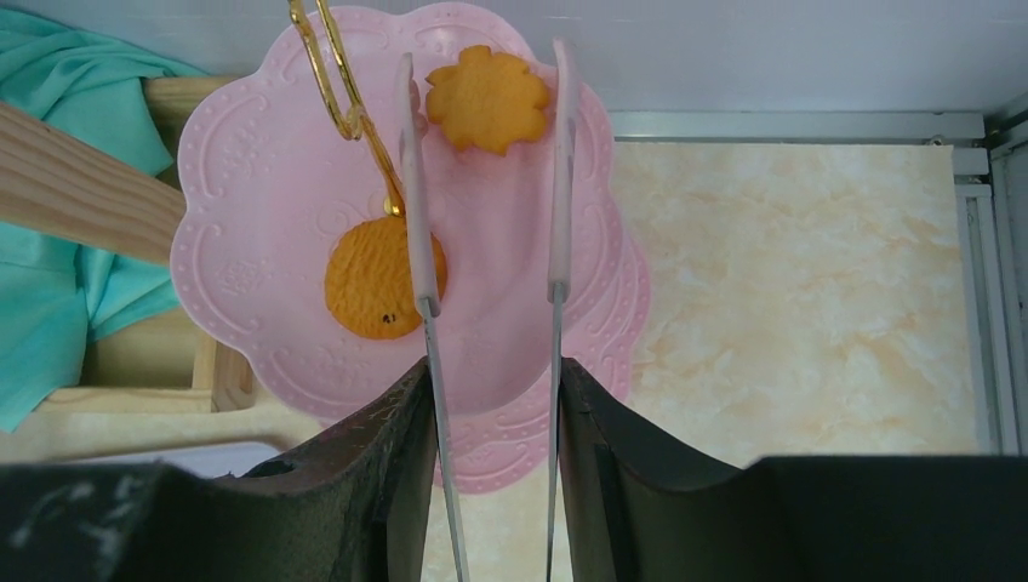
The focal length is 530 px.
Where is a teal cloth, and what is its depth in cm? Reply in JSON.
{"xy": [80, 291], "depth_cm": 37.8}
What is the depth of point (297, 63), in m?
0.19
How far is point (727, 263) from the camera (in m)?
0.39
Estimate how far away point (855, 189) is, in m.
0.39
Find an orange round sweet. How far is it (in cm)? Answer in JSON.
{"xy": [369, 287], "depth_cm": 17.7}
